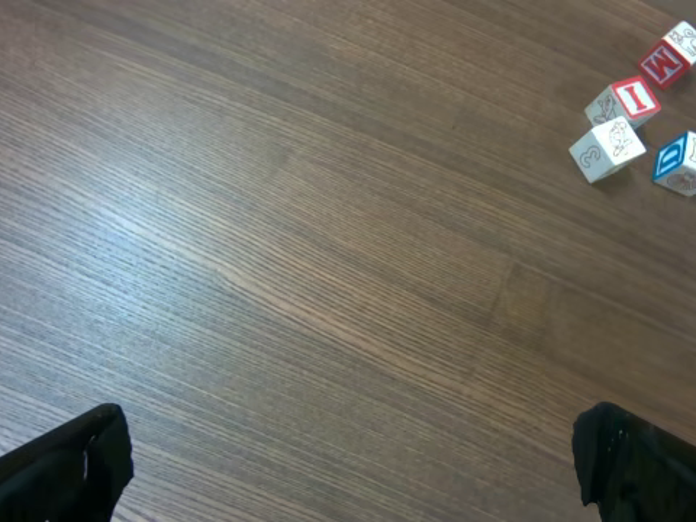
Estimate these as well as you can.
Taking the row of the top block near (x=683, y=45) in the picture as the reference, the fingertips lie below it.
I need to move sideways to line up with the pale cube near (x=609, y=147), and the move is 16.6 centimeters to the right.
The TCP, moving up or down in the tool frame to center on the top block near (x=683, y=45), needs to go 6.5 centimeters up.
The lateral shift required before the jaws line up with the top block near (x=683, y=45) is 24.2 centimeters to the right.
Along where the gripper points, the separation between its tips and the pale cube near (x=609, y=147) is 24.5 centimeters.
